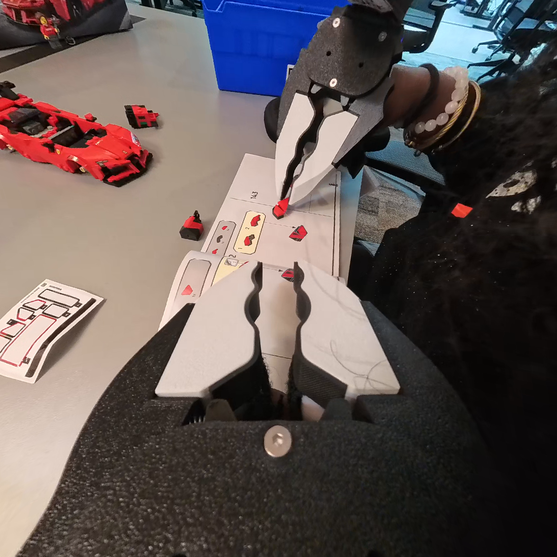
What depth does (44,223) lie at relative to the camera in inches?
8.46

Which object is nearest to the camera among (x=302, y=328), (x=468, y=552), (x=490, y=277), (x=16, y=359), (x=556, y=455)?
(x=468, y=552)

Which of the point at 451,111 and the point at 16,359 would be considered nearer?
the point at 16,359

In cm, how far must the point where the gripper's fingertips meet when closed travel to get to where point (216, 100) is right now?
37.6

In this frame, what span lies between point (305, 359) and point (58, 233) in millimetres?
257

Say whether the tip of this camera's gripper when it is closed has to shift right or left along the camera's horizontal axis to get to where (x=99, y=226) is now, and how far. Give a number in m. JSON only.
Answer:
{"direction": "left", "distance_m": 0.168}

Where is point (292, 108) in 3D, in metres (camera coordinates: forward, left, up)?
(0.216, -0.013, 0.158)

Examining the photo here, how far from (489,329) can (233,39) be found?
47.0cm

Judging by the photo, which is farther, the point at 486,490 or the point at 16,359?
the point at 16,359

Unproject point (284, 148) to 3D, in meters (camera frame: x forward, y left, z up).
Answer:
(0.226, -0.005, 0.126)

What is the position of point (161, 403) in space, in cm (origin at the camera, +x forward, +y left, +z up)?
(6.1, 3.1, -3.3)

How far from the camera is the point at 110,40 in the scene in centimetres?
47.2

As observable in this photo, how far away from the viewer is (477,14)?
4.128 metres

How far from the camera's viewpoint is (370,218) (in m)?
1.311

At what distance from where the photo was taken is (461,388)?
16.4 centimetres

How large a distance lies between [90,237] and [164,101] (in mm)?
278

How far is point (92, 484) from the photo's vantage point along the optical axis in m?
0.047

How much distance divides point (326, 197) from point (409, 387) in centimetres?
24.2

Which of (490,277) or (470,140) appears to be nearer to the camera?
(490,277)

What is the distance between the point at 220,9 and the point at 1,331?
0.543m

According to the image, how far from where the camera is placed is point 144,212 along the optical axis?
0.768ft

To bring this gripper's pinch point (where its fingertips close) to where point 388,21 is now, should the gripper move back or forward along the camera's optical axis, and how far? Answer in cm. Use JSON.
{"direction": "forward", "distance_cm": 3.0}

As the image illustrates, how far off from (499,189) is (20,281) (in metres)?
0.398

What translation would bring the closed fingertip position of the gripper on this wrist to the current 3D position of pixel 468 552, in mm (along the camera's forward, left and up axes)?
(-108, -30, -51)

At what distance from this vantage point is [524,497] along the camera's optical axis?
0.127 metres

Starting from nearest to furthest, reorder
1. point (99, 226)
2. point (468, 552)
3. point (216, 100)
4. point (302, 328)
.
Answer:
point (468, 552) < point (302, 328) < point (99, 226) < point (216, 100)

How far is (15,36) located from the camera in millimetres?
401
